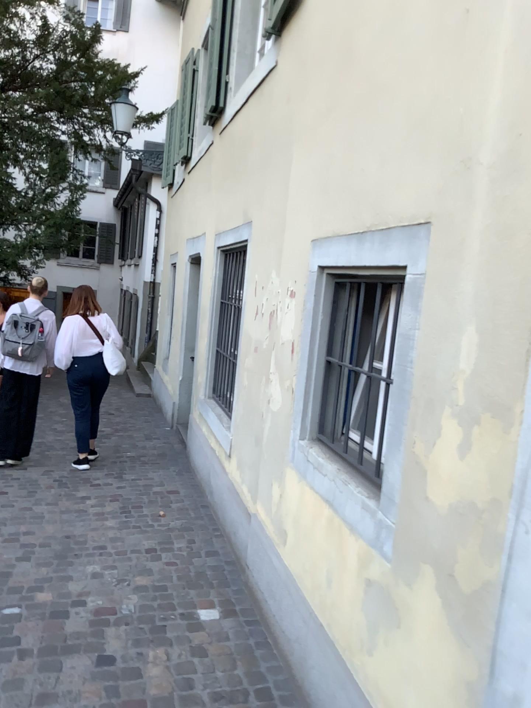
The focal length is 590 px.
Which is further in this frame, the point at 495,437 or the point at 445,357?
the point at 445,357

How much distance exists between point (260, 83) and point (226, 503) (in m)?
2.81

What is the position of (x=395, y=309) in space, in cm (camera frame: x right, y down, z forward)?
(45, -12, 200)

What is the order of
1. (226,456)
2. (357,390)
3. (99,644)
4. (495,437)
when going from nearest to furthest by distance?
(495,437), (357,390), (99,644), (226,456)

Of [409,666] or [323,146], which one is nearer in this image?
[409,666]

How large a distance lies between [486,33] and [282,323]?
188cm

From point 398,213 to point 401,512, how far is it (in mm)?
920

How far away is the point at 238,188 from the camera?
443 cm

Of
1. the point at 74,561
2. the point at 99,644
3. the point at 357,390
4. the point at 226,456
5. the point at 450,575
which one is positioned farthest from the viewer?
the point at 226,456

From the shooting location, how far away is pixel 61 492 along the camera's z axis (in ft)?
15.1

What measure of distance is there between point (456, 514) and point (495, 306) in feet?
1.69

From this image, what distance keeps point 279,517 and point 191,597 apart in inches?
27.5

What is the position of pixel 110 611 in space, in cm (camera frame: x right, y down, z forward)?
(-76, 131, 288)

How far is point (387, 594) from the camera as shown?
1.76 meters

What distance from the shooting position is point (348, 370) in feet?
8.00

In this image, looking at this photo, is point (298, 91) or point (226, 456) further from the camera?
point (226, 456)

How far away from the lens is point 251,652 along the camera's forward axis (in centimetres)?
262

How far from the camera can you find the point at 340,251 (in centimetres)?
237

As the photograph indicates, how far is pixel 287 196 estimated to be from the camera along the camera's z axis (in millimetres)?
3090

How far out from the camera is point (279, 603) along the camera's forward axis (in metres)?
2.69

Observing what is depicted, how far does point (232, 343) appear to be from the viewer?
4535mm

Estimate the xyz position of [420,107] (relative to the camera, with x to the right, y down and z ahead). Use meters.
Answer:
(0.47, -0.72, 1.76)

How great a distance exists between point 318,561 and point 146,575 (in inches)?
54.4
